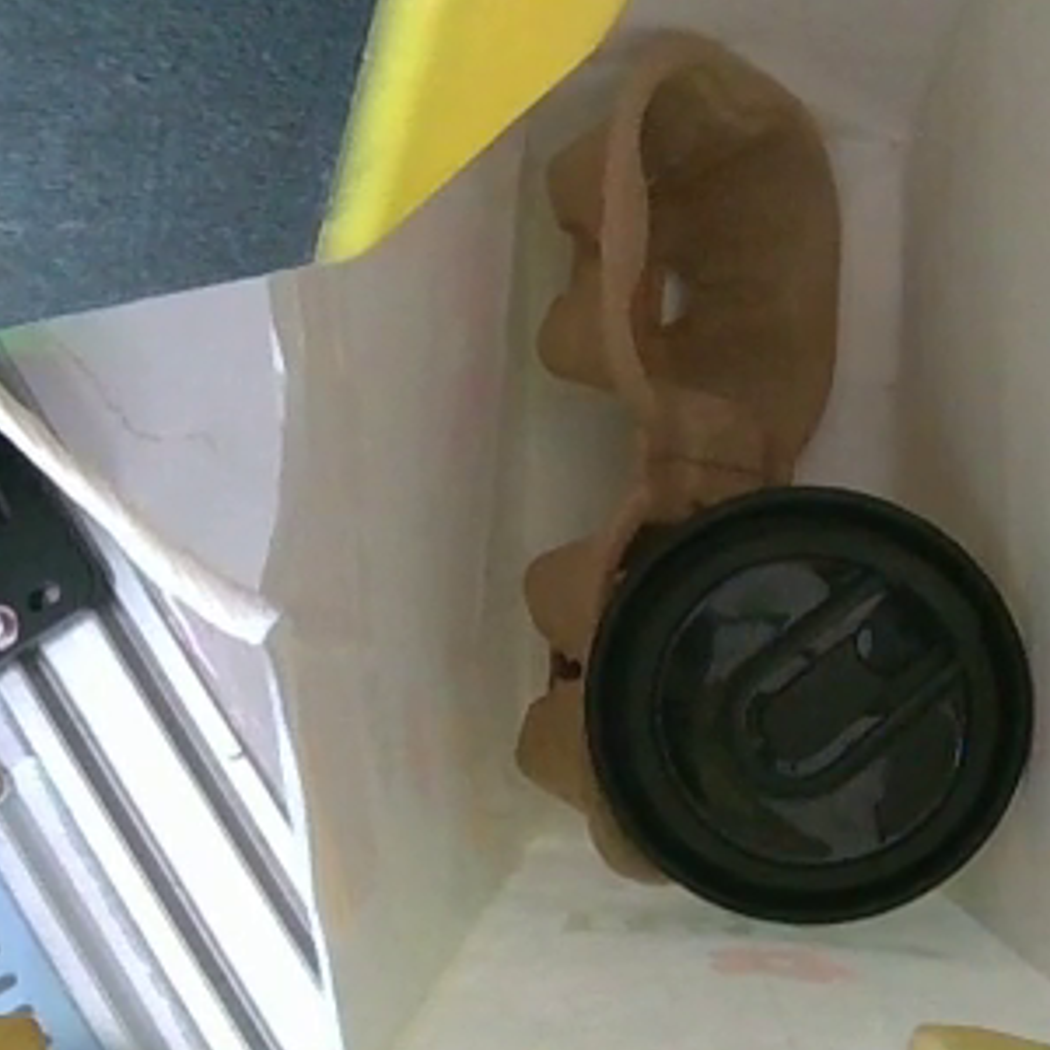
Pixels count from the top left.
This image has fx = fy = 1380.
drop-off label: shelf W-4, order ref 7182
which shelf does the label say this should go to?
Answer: the label says it should go to shelf W-4.
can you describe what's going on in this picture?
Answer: a cup with a black lid sits in one end of a brown moulded carrier, inside a pale bag, and the carrier's other slot is empty. a dark grey and yellow piece pokes in at the top left, and there are silvery metal rails outside the bag on the left.
Out of the brown pulp carrier at 694,250 and the takeout coffee at 810,705, which is closer in?
Answer: The takeout coffee.
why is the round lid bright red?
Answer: the round lid is actually black, not red.
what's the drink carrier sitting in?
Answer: a pale paper-like bag
Determine whether the takeout coffee at 810,705 is narrower than 1 inch.
Answer: No.
